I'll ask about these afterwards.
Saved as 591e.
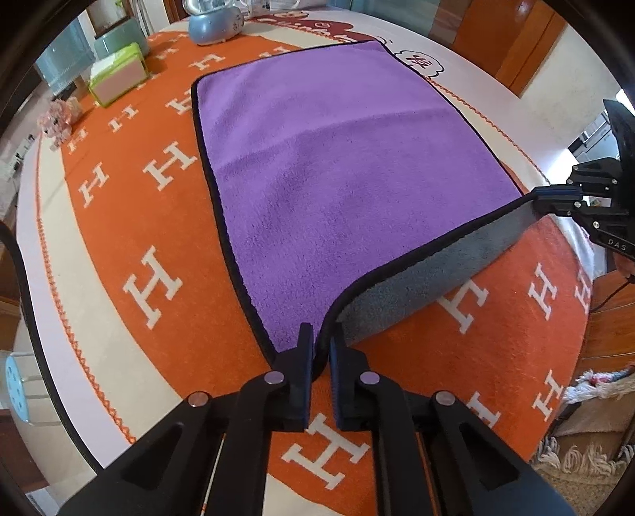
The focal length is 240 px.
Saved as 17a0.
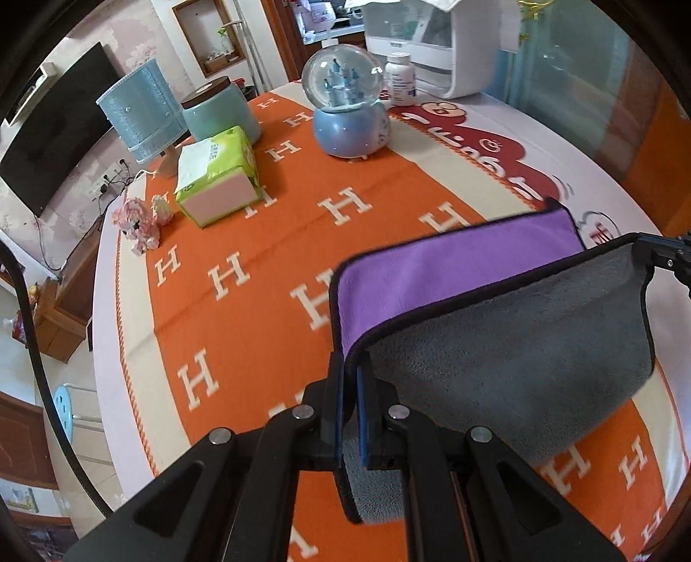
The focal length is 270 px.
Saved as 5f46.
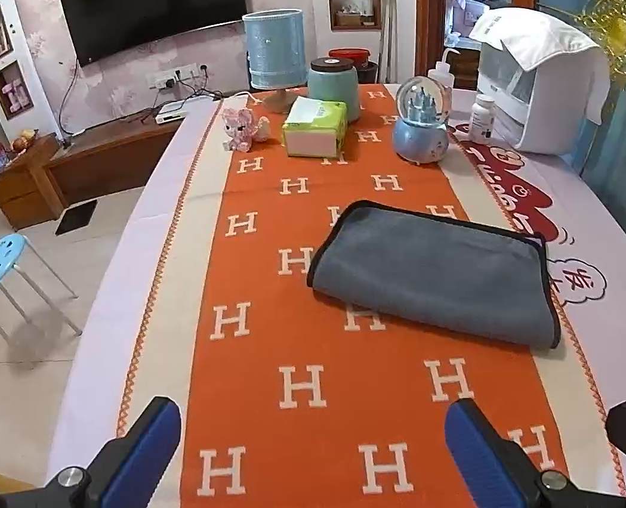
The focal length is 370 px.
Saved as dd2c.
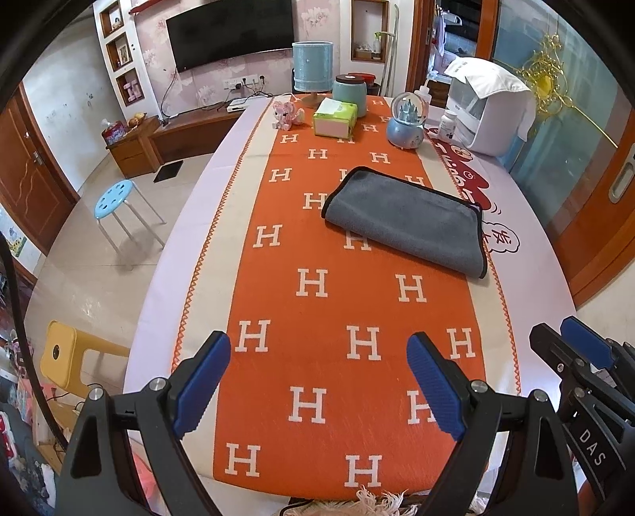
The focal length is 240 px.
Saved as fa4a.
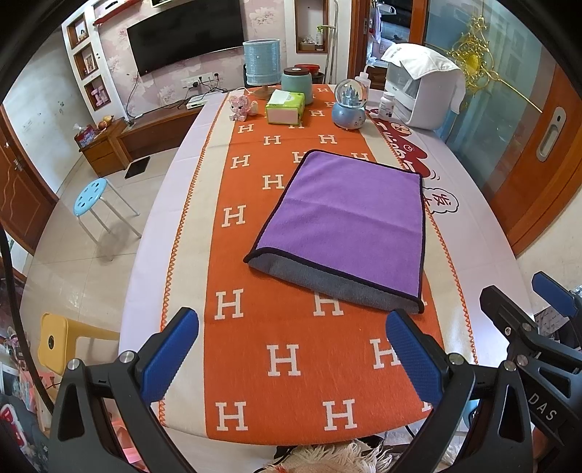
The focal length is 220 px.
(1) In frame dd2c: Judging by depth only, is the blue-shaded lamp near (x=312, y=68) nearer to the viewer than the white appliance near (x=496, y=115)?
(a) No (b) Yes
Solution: (a)
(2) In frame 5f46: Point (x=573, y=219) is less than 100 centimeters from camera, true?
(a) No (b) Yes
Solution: (b)
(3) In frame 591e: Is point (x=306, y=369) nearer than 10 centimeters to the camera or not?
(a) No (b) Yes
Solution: (b)
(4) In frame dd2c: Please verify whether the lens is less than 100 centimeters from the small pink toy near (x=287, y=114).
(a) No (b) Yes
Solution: (b)
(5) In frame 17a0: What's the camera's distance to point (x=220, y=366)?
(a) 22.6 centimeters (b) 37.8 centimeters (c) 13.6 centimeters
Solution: (a)
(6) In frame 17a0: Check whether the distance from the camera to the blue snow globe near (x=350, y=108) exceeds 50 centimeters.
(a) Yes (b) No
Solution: (b)
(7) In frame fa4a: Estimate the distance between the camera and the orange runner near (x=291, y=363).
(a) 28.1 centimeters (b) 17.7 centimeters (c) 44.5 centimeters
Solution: (a)
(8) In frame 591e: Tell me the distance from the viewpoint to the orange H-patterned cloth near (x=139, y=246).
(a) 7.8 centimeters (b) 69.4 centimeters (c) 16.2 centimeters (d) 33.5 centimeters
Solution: (c)
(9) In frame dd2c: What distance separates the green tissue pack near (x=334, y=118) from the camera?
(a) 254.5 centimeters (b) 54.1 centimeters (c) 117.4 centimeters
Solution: (b)
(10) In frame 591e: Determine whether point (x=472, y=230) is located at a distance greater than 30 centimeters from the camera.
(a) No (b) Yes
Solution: (a)
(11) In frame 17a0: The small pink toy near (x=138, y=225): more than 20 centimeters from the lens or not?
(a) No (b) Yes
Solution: (b)
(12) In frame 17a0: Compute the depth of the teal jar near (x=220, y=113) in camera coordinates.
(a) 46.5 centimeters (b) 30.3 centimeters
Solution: (b)
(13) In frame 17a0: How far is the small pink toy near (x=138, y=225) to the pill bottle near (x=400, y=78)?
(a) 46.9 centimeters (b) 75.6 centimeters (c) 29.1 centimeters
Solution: (a)
